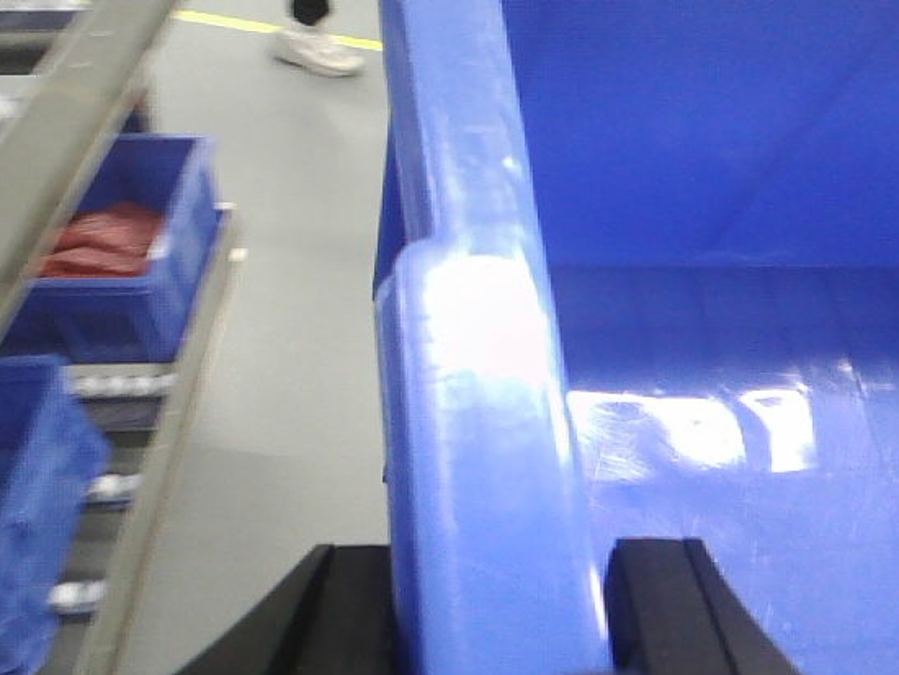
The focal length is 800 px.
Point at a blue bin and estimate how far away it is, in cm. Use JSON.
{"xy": [48, 450], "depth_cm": 84.5}
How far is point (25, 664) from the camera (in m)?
0.82
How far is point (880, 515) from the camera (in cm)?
30.4
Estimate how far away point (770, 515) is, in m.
0.29
